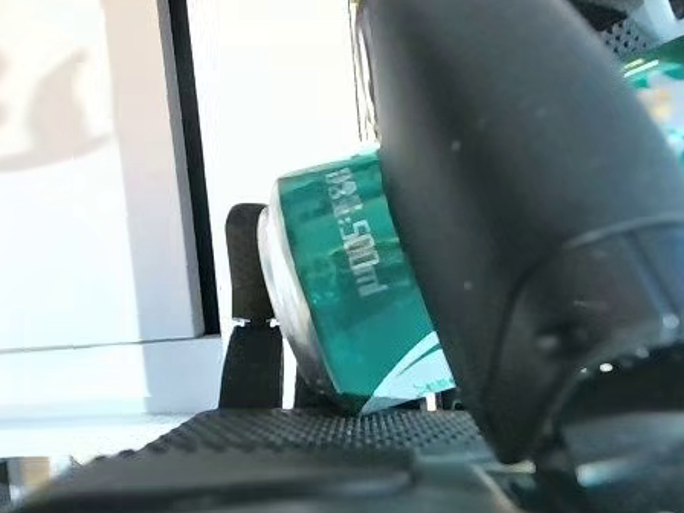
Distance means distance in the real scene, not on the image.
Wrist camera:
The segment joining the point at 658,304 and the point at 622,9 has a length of 153 mm.
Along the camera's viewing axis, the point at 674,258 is 42 mm out.
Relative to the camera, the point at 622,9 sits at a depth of 152 mm.
